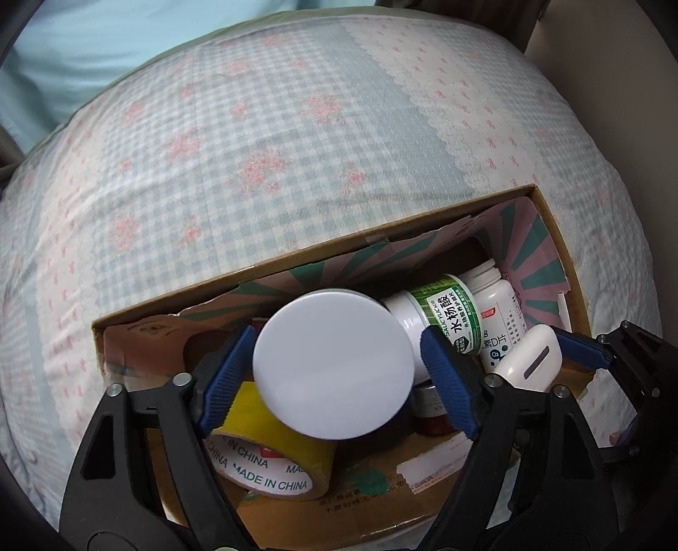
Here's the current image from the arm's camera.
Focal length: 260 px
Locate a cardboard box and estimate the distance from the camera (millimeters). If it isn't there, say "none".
<555, 250>, 142 millimeters
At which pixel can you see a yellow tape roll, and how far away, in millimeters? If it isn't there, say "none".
<271, 457>, 153 millimeters
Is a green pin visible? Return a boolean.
False
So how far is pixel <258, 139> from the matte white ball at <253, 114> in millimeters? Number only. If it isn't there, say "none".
none
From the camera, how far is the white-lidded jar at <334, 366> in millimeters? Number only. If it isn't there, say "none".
77
